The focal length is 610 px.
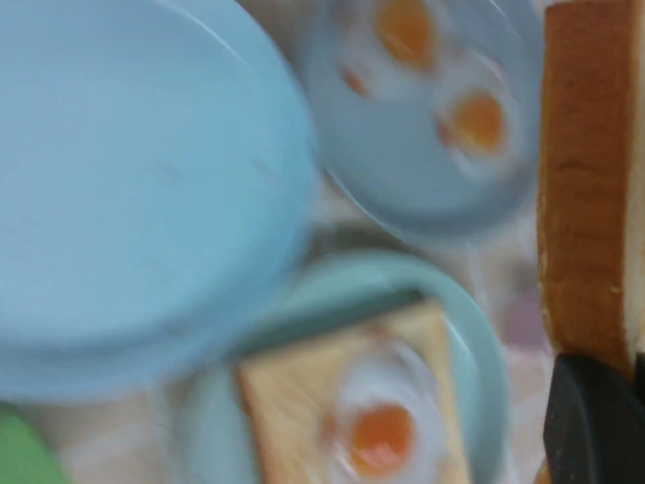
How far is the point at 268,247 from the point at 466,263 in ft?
0.461

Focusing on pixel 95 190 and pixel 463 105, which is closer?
pixel 95 190

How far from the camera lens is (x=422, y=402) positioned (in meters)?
0.313

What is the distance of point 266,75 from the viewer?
286 millimetres

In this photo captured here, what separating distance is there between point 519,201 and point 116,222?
23.5cm

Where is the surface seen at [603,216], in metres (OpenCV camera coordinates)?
(0.047, -0.004, 0.099)

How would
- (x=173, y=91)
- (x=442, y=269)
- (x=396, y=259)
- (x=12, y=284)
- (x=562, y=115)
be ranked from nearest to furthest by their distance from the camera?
(x=562, y=115) < (x=12, y=284) < (x=173, y=91) < (x=396, y=259) < (x=442, y=269)

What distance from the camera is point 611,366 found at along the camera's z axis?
0.103m

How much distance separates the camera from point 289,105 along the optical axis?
288 millimetres

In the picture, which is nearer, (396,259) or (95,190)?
(95,190)

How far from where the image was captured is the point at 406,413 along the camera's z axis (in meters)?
0.306

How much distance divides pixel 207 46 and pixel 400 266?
0.467 ft

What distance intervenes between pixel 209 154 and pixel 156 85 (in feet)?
0.121

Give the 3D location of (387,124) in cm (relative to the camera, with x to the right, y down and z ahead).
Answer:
(3.6, -6.6, 33.8)

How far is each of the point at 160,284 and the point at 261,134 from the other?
0.084 m

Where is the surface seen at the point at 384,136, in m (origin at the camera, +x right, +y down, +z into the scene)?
(0.035, -0.059, 0.337)

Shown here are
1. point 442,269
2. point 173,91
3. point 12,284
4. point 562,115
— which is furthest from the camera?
point 442,269

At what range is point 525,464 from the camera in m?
0.378

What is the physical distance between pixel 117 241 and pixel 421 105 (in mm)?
187

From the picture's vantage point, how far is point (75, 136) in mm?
255

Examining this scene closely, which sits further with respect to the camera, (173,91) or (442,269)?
(442,269)

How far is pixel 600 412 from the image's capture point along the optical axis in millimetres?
91

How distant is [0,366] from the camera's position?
0.229m
